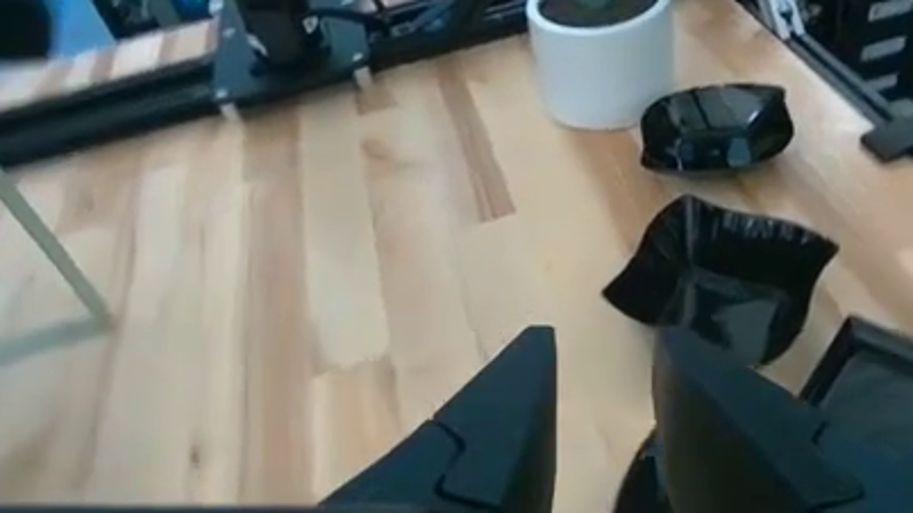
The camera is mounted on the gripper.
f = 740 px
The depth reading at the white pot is 463mm.
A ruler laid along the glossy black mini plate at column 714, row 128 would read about 85mm.
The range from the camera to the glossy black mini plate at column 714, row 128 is 428mm.
